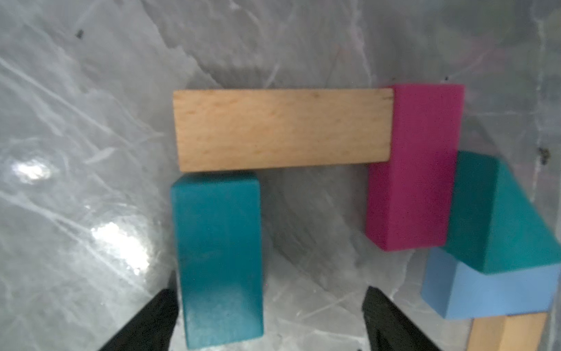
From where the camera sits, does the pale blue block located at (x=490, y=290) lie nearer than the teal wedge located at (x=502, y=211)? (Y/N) N
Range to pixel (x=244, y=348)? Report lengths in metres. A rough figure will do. 0.11 metres
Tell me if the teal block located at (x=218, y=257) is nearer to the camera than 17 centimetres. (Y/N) Y
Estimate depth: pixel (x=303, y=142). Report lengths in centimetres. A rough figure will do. 8 centimetres
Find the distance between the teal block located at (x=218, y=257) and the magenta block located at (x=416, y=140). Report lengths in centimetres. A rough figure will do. 8 centimetres
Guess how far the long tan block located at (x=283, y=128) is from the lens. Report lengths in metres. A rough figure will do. 0.07 metres
